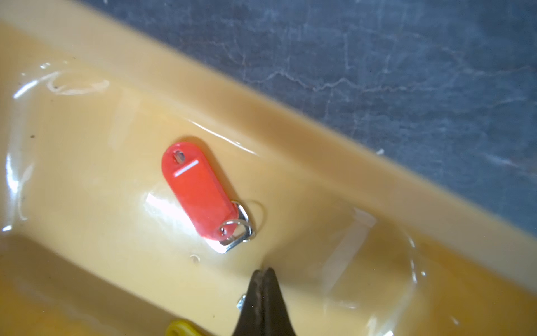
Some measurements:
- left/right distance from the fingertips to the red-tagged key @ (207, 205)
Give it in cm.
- 2.8cm to the left.
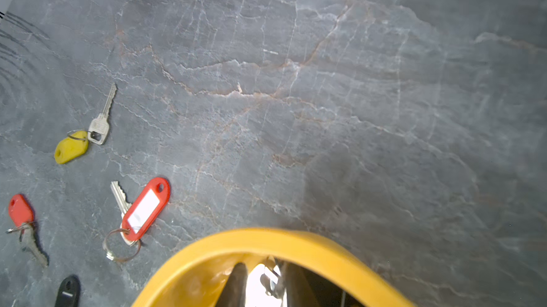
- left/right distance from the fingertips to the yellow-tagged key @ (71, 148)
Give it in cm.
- 18.3cm to the left.
